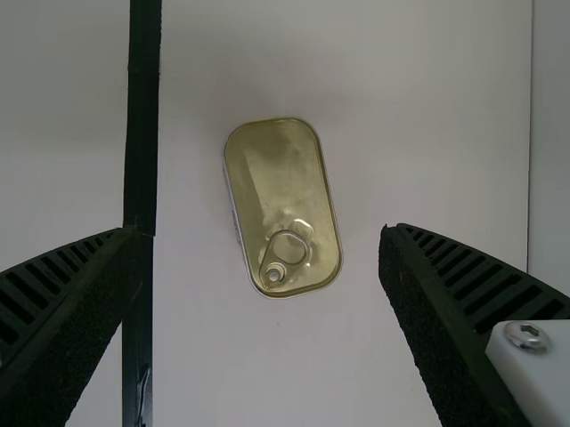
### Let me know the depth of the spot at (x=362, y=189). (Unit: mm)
262

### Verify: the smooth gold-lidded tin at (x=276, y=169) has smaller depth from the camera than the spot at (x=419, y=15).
yes

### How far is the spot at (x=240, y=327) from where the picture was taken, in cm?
24.0

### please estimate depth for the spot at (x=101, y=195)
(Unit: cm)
21.9

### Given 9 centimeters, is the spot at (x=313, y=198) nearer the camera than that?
no

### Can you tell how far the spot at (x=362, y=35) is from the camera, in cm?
26.2

